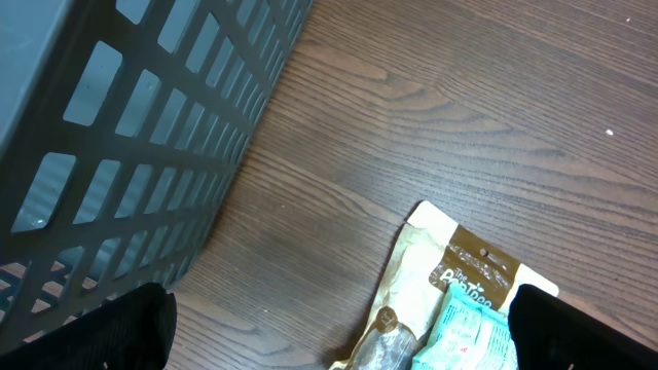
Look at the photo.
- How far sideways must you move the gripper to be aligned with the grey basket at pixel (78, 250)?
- left 10.8 cm
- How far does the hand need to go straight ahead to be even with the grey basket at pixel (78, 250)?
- 4.4 cm
